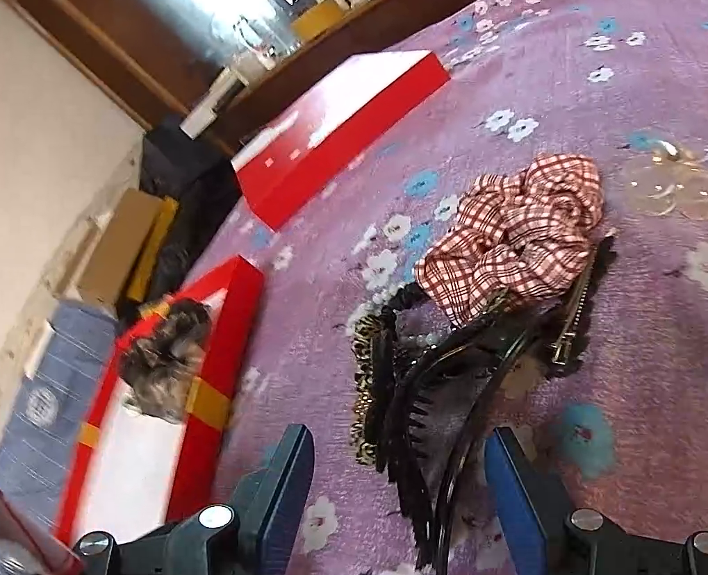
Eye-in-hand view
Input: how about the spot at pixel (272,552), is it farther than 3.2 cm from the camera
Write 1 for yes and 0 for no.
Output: 1
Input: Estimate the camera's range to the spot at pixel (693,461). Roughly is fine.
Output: 9 cm
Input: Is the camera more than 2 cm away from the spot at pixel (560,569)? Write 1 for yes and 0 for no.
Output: 1
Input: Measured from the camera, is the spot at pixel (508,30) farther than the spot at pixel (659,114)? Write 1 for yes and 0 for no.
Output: 1
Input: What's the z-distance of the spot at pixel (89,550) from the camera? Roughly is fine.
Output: 6 cm
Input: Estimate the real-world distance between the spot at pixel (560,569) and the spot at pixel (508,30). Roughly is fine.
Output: 48 cm
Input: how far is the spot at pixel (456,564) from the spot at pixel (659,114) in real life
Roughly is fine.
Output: 24 cm
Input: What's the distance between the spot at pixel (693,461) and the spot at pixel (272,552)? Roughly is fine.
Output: 12 cm
